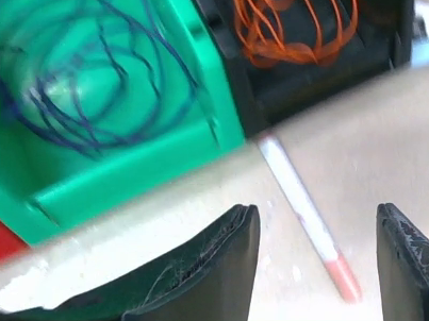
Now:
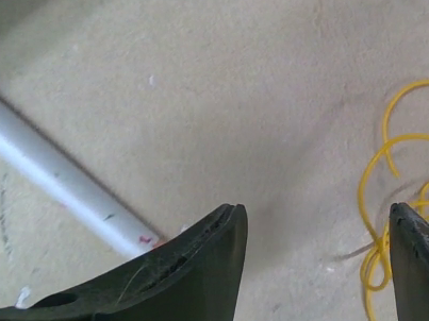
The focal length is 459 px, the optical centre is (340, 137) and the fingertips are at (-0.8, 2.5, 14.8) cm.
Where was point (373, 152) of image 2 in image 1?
out of view
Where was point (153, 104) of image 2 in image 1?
[353, 177]
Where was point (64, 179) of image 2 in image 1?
[303, 204]
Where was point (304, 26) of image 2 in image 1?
out of view
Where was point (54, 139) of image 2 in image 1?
[304, 182]
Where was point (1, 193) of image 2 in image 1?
[272, 204]
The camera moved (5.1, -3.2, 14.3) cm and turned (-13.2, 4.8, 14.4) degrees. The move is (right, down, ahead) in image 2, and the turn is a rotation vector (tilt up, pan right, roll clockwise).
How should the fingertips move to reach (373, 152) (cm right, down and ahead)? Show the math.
Match in image 1: out of view, so can't triangulate
Estimated depth ≈ 20.3 cm
Right of the camera = (x - centre x) × depth / focal length = (373 - 340) × 20.3 / 459 = 1.5 cm
Down from the camera = (y - centre y) × depth / focal length = (152 - 137) × 20.3 / 459 = 0.7 cm
Offset = (right, down, depth) - fingertips = (1.5, 0.7, 20.3) - (-0.8, 2.5, 14.8) = (2.3, -1.8, 5.5) cm
Between the fingers? no
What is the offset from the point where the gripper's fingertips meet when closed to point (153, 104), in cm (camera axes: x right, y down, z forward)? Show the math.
Match in image 1: (353, 177)
Lens distortion: small
Corrected for the turn = (353, 177) rotated by (13.2, -4.8, -14.4) degrees = (311, 72)
Disparity in x = 311 - 153 = 158 px
Pixels from centre = 311 - 340 = -29 px
Depth = (focal length × move right - pixels from centre × move ahead) / disparity = (459 × 5.1 - (-29) × 14.3) / 158 = (2340.9 - (-414.7)) / 158 = 2755.6 / 158 = 17.4 cm
Right of the camera = (x - centre x) × depth / focal length = (153 - 340) × 17.4 / 459 = -7.1 cm
Down from the camera = (y - centre y) × depth / focal length = (104 - 137) × 17.4 / 459 = -1.3 cm
Offset = (right, down, depth) - fingertips = (-7.1, -1.3, 17.4) - (-0.8, 2.5, 14.8) = (-6.3, -3.8, 2.6) cm
Between the fingers? no
